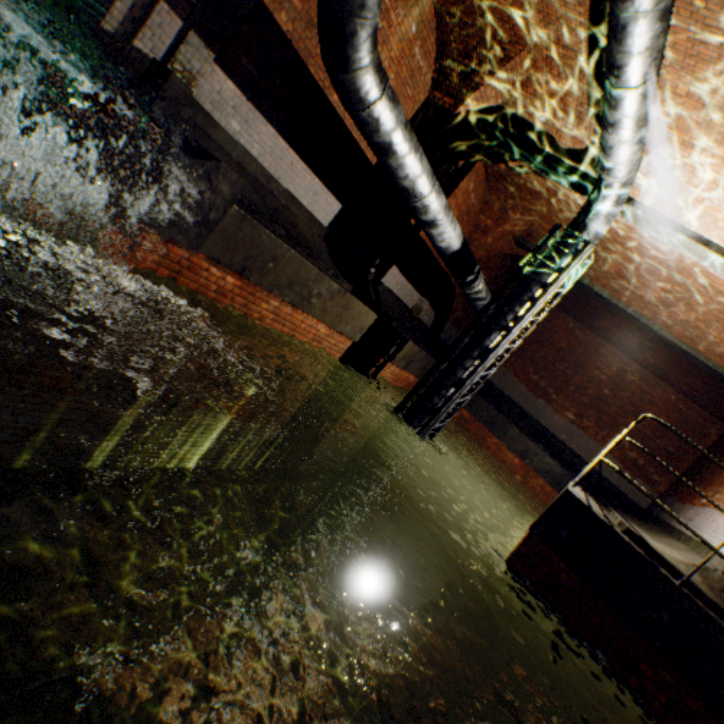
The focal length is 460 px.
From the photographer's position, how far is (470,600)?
5655 mm

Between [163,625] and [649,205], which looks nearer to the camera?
[163,625]

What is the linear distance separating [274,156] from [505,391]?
12.9 meters

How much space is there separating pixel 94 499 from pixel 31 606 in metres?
1.59

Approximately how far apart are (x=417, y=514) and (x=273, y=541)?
7.52 meters

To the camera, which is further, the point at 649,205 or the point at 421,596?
the point at 421,596

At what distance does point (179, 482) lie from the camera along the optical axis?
8083 millimetres

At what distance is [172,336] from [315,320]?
2567mm

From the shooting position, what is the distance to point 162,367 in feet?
21.0

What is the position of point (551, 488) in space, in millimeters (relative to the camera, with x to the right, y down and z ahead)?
(6132, 4095, 14482)

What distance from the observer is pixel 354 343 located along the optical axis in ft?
31.1

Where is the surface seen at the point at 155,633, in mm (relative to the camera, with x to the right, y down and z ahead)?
(-2787, 3682, 6100)

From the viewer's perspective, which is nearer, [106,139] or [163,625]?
[106,139]

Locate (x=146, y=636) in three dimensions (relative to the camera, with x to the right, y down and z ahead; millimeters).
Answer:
(-2847, 3648, 5982)

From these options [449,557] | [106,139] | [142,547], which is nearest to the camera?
[106,139]

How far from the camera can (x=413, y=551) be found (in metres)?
14.2

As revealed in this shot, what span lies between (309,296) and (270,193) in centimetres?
222

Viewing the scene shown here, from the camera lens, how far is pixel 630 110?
596cm

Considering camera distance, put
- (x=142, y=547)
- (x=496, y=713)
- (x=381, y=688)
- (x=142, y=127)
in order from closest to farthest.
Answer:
(x=142, y=127), (x=496, y=713), (x=381, y=688), (x=142, y=547)

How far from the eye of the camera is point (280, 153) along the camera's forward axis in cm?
828

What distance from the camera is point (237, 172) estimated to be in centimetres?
746

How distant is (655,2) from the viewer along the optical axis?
467cm

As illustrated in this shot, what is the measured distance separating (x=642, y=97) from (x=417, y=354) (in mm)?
7040
